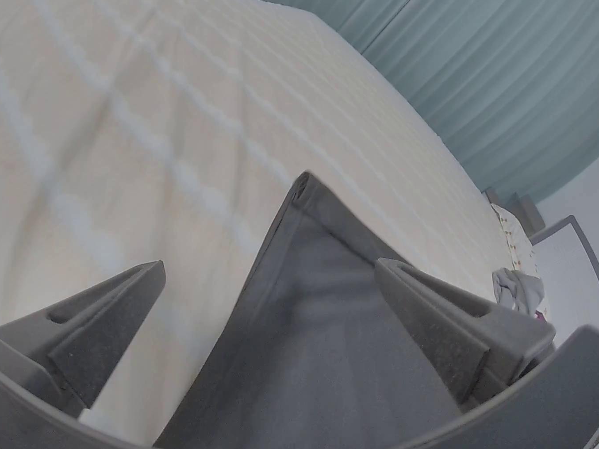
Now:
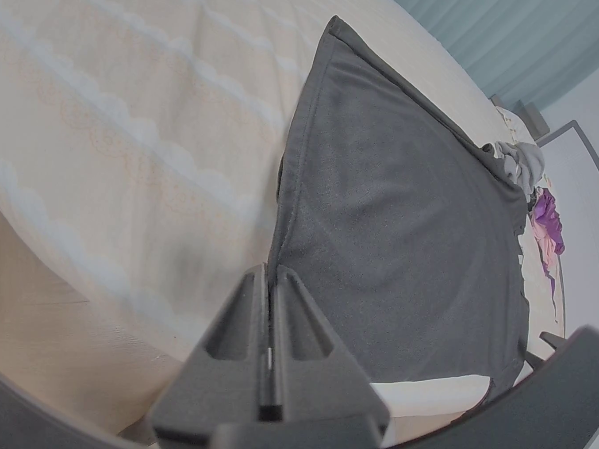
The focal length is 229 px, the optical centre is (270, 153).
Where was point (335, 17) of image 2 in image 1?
[308, 177]
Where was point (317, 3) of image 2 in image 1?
[291, 127]
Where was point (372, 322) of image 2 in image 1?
out of view
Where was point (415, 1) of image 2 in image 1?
[417, 88]
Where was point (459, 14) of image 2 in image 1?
[462, 103]
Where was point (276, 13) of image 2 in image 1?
[197, 176]
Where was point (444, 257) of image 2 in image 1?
out of view
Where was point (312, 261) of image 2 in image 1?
out of view
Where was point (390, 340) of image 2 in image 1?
out of view
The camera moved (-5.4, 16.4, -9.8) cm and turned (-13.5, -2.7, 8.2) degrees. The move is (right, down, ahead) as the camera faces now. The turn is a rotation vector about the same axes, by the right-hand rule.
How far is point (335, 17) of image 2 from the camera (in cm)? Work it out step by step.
Same point in image 1: (308, 177)
Lens distortion: too large to triangulate
Estimated depth ≈ 30.0 cm
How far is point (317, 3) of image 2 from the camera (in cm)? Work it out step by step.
Same point in image 1: (291, 127)
Lens distortion: too large to triangulate
Estimated depth ≈ 35.5 cm
